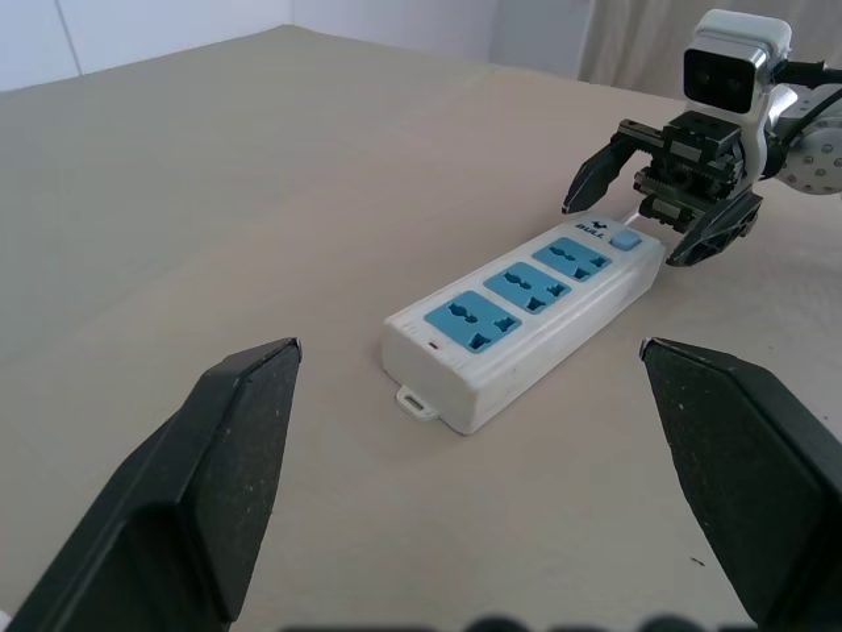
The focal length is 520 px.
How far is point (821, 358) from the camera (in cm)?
29.4
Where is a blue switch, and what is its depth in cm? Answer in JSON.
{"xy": [624, 240], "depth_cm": 30.7}
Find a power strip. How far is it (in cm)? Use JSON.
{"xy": [475, 342], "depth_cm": 23.7}
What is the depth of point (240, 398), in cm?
7.2
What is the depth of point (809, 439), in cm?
6.4
